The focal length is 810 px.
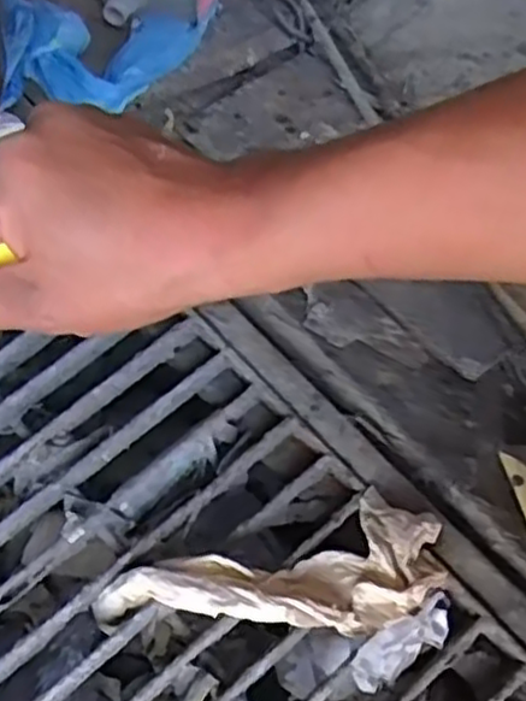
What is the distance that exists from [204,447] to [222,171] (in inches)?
14.69

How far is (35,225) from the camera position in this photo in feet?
1.013

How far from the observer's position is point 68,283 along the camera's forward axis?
31.5 centimetres

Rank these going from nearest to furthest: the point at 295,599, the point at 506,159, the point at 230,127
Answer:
the point at 506,159 → the point at 295,599 → the point at 230,127

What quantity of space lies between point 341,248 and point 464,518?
1.325ft

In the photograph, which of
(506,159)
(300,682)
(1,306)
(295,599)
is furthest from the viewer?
(300,682)

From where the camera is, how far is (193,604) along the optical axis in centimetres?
58.6

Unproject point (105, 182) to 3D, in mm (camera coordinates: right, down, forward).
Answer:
(-61, -65, 311)

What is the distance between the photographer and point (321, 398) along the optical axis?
686 mm

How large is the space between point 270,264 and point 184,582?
345 millimetres

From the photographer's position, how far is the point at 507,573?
623mm

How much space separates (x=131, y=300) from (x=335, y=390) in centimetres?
39.9

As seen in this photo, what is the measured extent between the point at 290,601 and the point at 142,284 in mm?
348

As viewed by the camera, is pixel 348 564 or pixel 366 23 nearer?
pixel 348 564

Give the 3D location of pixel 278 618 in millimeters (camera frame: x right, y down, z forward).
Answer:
(11, 194, 582)

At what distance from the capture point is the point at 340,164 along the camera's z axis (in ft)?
1.001

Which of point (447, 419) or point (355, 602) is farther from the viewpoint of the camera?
point (447, 419)

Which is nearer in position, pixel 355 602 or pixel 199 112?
pixel 355 602

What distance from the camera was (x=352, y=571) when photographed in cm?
60.5

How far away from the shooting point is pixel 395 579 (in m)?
0.594

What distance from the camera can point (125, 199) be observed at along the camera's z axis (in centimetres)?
31.1

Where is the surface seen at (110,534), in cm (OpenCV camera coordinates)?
(-12.3, 14.8, 64.2)

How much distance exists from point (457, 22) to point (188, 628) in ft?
2.296
